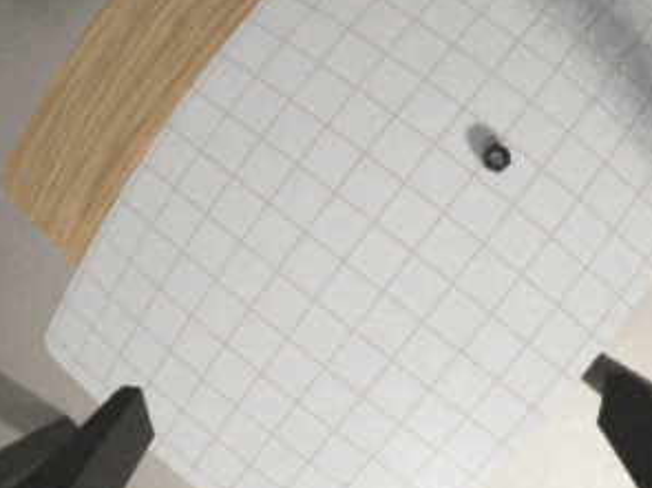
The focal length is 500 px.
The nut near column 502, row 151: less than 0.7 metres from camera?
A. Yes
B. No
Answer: A
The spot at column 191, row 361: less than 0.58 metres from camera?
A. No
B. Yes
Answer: B
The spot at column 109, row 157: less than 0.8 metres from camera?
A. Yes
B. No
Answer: A
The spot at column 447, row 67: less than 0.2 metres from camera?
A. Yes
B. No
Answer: B
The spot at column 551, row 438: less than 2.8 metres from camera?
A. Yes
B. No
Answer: A
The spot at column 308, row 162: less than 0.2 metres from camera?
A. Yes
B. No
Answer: B
